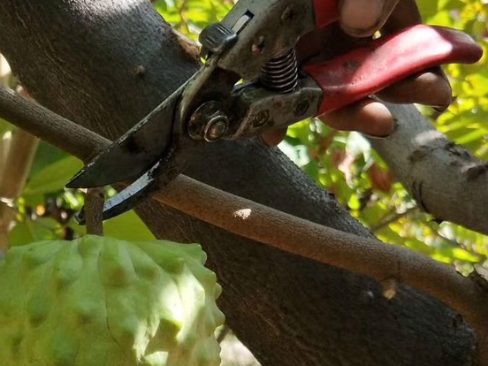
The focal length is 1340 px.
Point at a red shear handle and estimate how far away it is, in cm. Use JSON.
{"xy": [388, 63], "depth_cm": 64.3}
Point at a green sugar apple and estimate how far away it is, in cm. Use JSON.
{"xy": [99, 361], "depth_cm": 48.2}
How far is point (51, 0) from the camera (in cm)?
64.6
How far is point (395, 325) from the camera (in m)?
0.626
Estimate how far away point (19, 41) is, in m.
0.660
